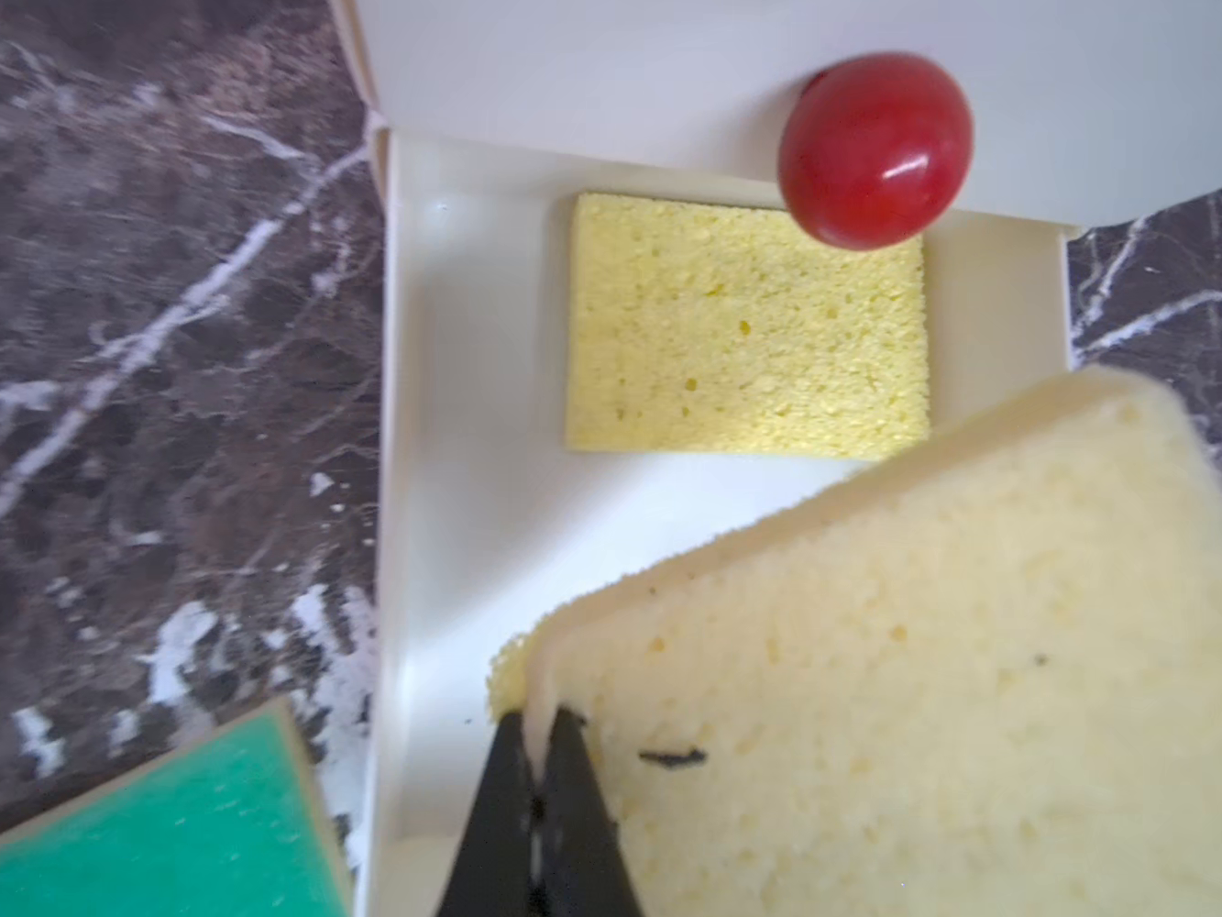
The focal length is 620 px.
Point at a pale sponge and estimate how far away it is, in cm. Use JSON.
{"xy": [956, 711], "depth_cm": 8.5}
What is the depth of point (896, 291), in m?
0.208
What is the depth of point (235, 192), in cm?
20.7
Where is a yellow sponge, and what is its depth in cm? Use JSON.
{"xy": [749, 340], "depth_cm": 20.0}
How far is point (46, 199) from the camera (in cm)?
19.9
